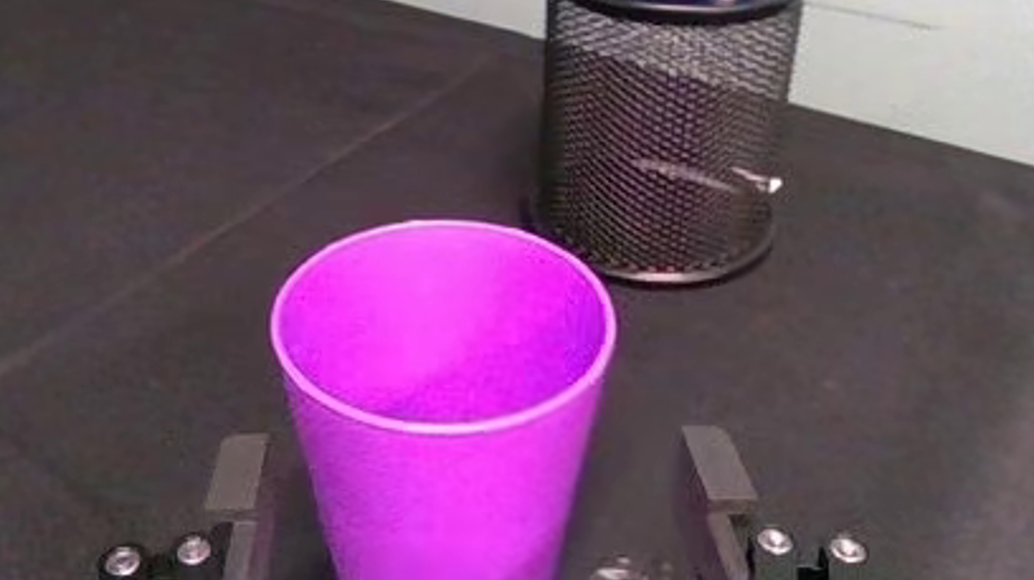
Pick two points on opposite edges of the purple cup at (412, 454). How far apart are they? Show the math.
True span ≈ 5.3 cm
Edges: (312, 481), (596, 405)
Apparent span = √((596 - 312)² + (481 - 405)²) = 294 px
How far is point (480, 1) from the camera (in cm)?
90.4
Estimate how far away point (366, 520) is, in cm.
17.7
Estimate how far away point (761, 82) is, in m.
0.30
